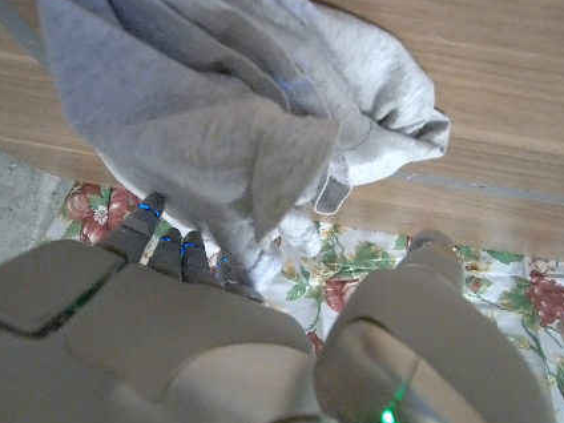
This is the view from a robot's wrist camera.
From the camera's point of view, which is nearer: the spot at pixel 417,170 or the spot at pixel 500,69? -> spot at pixel 500,69
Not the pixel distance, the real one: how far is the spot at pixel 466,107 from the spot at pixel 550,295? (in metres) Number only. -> 0.534
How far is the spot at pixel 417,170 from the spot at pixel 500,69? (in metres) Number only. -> 0.121
